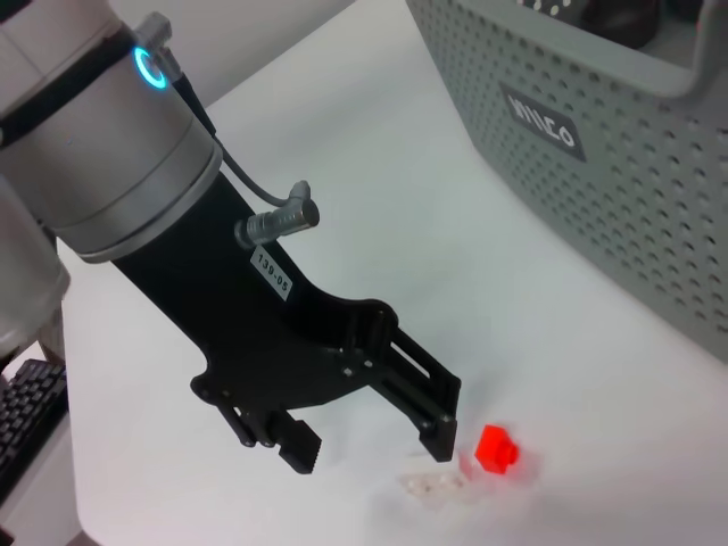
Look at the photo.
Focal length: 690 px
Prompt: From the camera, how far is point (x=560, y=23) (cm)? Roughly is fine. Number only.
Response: 23

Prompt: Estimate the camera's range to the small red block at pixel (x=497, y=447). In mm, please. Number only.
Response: 299

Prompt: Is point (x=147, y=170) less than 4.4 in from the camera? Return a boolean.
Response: false

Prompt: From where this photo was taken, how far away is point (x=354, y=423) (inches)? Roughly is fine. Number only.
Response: 14

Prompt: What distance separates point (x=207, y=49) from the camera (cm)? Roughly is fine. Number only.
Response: 70

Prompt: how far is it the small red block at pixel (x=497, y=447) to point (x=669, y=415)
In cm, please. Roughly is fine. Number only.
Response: 7

